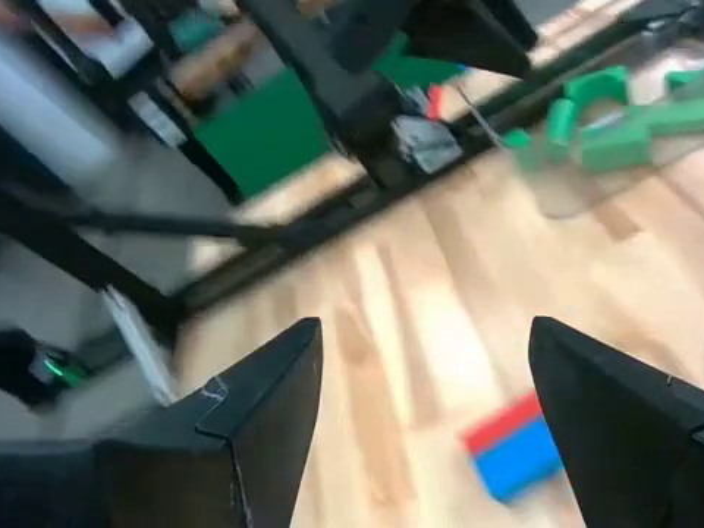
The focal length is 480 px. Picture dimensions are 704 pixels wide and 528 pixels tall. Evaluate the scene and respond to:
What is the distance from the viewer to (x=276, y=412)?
0.072 metres

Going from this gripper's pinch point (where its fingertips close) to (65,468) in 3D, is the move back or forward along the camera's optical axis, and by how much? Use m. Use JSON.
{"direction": "back", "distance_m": 0.073}

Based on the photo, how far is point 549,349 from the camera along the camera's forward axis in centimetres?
9.4

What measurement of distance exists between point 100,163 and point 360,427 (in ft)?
14.292

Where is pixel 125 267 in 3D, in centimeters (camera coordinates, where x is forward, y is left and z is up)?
(60.8, 27.6, -0.5)

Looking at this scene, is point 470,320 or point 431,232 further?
point 431,232

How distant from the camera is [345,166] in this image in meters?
0.705

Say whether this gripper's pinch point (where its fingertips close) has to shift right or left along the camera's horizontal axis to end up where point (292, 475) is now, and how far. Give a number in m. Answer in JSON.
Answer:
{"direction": "left", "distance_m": 0.030}

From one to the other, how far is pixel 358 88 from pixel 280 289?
0.266 metres

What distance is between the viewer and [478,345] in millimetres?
417

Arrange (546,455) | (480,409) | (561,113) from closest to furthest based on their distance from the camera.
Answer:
(546,455), (480,409), (561,113)

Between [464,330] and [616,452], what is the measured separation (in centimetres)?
36.9

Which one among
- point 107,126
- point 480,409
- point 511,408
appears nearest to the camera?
point 511,408

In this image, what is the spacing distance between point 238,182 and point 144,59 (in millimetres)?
528

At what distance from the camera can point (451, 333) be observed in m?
0.440

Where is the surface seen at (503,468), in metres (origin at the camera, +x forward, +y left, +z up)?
(0.319, -0.104, -0.140)

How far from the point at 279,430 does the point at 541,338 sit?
57 millimetres

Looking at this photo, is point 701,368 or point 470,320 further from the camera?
point 470,320

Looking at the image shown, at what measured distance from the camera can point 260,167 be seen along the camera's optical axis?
5.274 ft

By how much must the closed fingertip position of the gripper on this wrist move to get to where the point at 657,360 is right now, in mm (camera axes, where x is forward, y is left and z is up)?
(221, -204, -53)

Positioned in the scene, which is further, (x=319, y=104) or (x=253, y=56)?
(x=253, y=56)

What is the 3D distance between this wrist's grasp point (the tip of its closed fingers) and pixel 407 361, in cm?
35.1

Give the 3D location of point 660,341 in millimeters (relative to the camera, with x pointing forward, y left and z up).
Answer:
(336, -230, -58)

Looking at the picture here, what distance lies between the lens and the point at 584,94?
49.7cm

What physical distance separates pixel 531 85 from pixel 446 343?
0.345m

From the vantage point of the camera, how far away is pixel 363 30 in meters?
0.227

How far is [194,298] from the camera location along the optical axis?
2.247 feet
